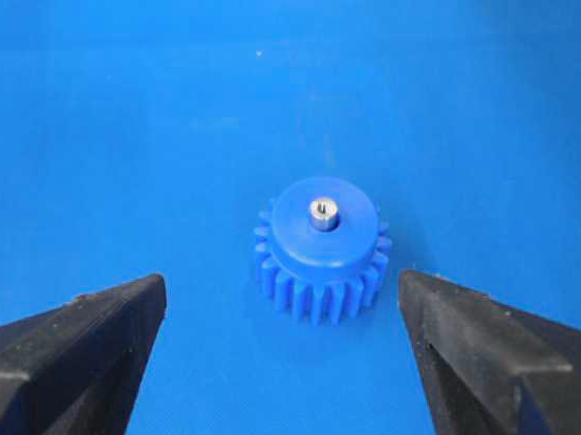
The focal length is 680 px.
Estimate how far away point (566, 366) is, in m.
0.09
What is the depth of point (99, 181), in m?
0.37
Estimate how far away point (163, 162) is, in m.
0.37
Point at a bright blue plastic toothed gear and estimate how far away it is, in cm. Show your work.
Pixel: (321, 272)
Edges: (323, 177), (323, 317)
Span in the image = 317 - 177 = 140 px
True span ≈ 6.5 cm
Distance = focal length * true span / span in the image = 680 * 6.5 / 140 = 31.6 cm
